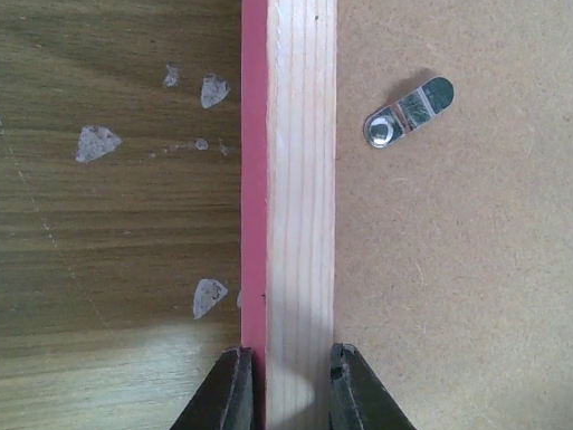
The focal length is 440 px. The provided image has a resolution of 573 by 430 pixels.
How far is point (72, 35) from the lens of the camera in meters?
0.108

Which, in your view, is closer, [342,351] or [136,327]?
[342,351]

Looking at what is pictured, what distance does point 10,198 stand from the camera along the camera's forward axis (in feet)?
0.355

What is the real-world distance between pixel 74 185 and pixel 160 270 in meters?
0.032

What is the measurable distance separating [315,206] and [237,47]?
0.067m

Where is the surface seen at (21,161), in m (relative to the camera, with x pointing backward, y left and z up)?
(-0.108, 0.066, 0.013)

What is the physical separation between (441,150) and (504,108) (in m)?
0.024

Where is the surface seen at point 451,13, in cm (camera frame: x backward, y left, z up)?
(-11.3, -4.3, 5.2)

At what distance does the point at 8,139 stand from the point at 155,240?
4.3 centimetres

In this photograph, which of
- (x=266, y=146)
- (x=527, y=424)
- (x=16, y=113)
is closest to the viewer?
(x=266, y=146)

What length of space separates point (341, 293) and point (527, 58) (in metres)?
0.084

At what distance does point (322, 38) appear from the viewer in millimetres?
73

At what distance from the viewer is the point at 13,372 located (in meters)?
0.113

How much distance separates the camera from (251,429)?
0.273 ft

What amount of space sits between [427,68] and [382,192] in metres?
0.034

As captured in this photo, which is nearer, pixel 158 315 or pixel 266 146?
pixel 266 146

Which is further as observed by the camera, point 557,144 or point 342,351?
point 557,144

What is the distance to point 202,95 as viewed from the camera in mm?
121

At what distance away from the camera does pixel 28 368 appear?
114 mm

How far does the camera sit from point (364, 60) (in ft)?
0.348

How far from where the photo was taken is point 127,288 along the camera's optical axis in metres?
0.120

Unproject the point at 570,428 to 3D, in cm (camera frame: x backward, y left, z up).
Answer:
(-13.9, -9.2, -6.9)

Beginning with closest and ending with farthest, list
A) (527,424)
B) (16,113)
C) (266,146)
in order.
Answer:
(266,146), (16,113), (527,424)
